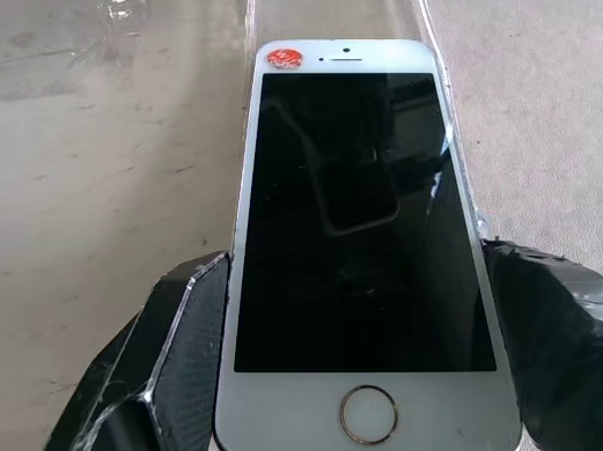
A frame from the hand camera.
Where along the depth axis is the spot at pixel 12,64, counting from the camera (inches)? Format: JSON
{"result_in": 6.2}
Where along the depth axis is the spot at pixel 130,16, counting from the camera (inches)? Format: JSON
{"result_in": 6.6}
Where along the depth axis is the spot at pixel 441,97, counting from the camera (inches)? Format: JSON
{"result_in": 5.2}
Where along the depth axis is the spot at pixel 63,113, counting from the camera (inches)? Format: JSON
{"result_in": 5.8}
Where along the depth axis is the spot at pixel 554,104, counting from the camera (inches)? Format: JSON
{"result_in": 5.7}
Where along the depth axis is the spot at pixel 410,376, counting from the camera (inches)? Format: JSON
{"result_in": 3.4}
